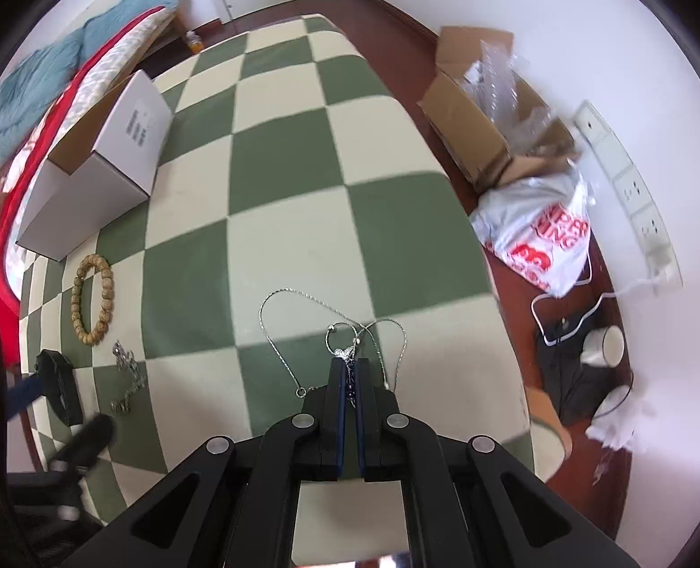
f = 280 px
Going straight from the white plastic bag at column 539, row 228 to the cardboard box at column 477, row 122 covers 0.253 metres.
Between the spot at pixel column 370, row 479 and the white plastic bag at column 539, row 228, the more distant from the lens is the white plastic bag at column 539, row 228.
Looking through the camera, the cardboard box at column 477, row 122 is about 0.458 metres away.
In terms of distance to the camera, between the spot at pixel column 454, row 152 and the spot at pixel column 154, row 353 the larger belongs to the spot at pixel column 454, row 152.
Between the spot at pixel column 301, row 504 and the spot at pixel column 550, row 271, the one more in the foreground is the spot at pixel column 301, row 504.
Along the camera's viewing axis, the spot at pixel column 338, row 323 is 0.132 metres out.
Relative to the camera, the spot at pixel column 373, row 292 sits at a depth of 0.134 metres.
